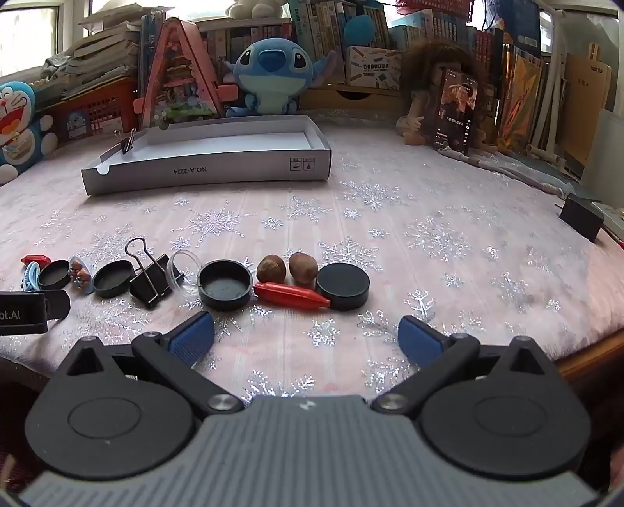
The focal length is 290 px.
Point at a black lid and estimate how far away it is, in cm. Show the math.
Pixel: (341, 282)
Endpoints: (316, 283), (368, 291)
Apparent size = sqrt((368 - 316)^2 + (291 - 283)^2) = 53 px
Physical size ≈ 3.1 cm
Depth = focal length * physical size / apparent size = 290 * 3.1 / 53 = 17.0 cm
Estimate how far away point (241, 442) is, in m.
0.044
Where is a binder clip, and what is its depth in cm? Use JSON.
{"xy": [150, 286], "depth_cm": 16.1}
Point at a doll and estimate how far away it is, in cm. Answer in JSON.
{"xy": [425, 62], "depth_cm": 44.8}
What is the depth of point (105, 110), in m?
0.514
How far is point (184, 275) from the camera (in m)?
0.182
